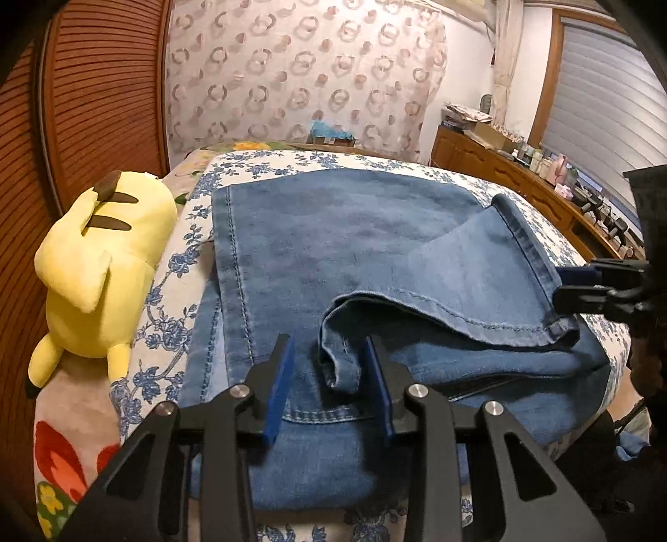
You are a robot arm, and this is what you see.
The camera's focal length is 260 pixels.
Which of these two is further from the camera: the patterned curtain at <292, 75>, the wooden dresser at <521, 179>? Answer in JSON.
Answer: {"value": "patterned curtain"}
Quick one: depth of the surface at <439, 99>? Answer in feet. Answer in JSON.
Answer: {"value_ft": 5.7}
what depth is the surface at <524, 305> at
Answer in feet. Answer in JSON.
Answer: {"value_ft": 0.5}
